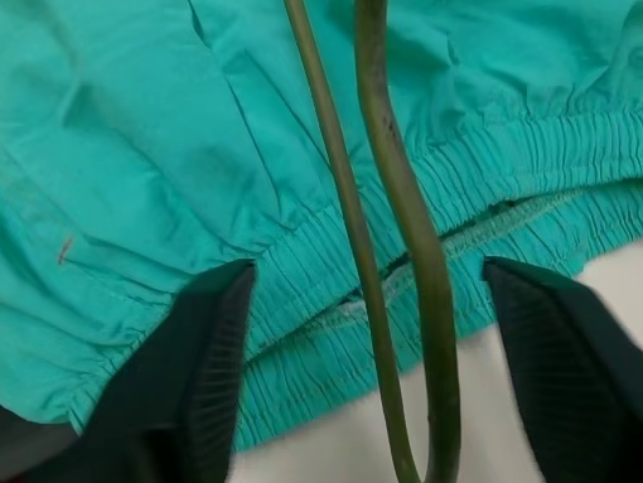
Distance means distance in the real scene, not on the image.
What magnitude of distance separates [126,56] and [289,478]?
0.119m

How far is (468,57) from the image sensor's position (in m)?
0.132

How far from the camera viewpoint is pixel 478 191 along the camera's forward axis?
127 mm

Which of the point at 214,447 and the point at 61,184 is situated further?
the point at 61,184

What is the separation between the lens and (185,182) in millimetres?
131

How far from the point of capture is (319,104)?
0.419 feet

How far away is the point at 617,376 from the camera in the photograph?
0.064 m

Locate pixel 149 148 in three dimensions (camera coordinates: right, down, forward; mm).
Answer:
(-46, -25, 132)

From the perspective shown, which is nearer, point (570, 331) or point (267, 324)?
point (570, 331)

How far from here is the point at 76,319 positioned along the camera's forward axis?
13.3cm

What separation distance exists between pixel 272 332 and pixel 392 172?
0.208ft

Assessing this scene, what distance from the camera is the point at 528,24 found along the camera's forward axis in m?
0.131

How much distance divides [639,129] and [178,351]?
0.442 ft

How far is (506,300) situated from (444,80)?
0.215 ft

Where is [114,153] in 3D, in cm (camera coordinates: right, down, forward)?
(-5.7, -2.4, 13.5)

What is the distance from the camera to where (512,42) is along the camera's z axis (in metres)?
0.131

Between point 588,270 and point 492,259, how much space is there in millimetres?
55

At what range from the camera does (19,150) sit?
13.4 cm

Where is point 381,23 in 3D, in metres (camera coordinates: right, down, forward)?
(0.010, -0.037, 0.083)

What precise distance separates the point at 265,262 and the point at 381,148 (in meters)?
0.055
